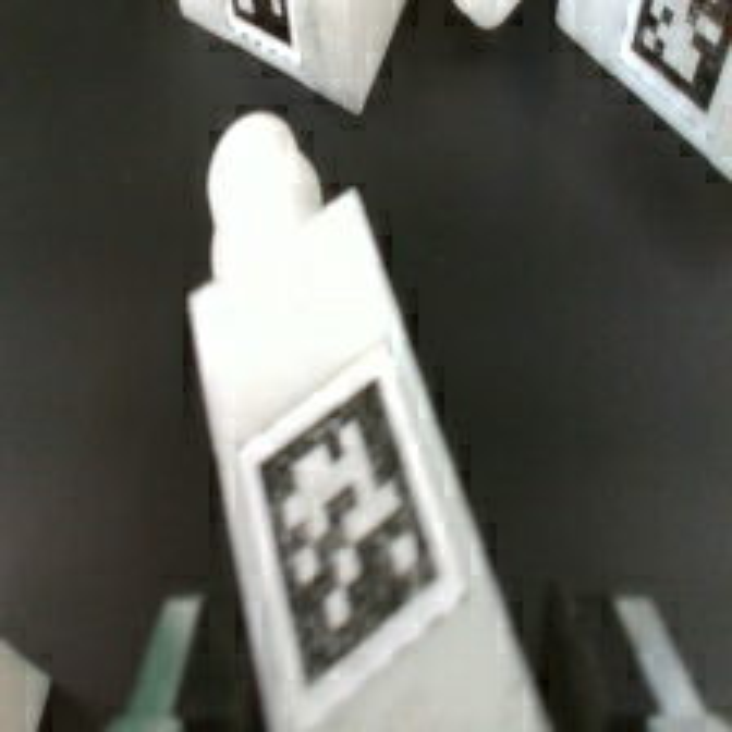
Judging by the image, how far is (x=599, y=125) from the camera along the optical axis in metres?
0.13

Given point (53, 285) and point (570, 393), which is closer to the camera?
point (570, 393)

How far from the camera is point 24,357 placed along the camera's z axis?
123 millimetres

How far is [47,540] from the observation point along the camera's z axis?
107 mm

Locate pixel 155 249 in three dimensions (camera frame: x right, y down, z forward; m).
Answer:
(-0.054, -0.016, 0.130)

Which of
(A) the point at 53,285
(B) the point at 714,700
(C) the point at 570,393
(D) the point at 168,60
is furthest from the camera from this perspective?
(D) the point at 168,60

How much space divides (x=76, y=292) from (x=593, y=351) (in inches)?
4.79

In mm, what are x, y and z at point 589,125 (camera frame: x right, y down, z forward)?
(56, -34, 132)

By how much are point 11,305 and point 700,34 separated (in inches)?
6.54

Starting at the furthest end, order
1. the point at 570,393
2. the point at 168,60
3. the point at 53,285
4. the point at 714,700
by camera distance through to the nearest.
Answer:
the point at 168,60
the point at 53,285
the point at 570,393
the point at 714,700

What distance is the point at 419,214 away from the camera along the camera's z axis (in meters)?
0.13

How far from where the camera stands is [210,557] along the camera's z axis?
0.339 feet

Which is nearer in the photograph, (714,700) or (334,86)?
(714,700)

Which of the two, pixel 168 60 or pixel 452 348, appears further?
pixel 168 60

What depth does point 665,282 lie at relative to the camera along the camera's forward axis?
11.6 centimetres

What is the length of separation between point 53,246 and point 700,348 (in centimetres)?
15.4

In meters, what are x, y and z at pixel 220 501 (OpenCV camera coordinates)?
(-0.031, 0.017, 0.107)

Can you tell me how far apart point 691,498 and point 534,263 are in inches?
1.65

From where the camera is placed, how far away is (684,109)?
124mm

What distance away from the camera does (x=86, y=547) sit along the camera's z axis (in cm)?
10.6

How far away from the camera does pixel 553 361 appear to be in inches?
4.39

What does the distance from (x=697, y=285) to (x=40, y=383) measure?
0.15 meters

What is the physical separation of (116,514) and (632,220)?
12.1 centimetres
